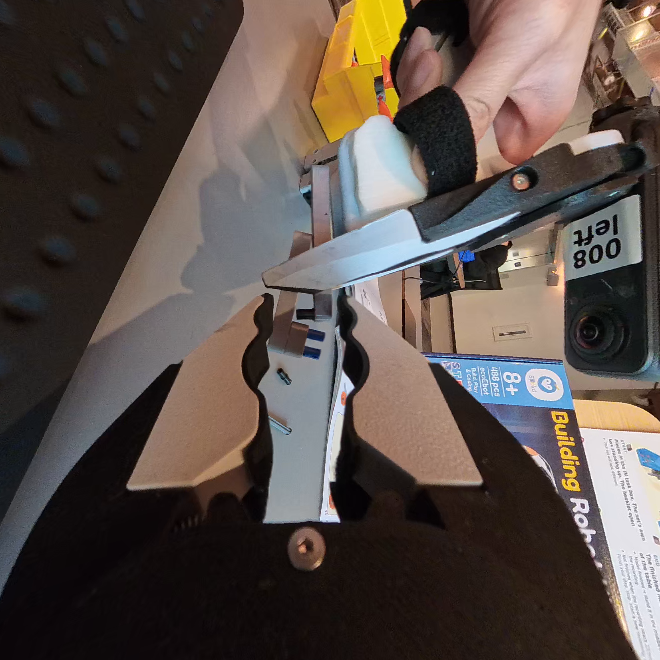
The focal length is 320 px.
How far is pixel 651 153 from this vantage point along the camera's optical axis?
0.125 meters

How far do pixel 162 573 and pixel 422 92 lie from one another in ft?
0.622

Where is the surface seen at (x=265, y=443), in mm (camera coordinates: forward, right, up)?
(79, -17, -28)

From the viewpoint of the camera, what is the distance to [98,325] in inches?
5.25

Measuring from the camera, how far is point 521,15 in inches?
4.33

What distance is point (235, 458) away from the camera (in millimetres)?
67

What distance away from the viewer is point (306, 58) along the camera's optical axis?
37.3 cm

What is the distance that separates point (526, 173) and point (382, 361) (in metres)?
0.084

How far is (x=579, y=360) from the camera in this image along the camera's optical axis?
16.9cm

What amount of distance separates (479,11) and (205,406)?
168 mm

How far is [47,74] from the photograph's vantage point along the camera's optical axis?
10.8 centimetres

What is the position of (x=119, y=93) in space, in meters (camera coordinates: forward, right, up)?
(0.132, -0.092, 0.103)

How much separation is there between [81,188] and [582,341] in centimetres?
23.1

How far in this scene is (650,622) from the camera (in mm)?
393

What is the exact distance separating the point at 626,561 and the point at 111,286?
0.610 metres

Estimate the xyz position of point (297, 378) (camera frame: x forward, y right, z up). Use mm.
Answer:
(272, -29, -40)

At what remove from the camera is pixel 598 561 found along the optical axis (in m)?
0.359

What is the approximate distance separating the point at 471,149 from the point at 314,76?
37.1 centimetres
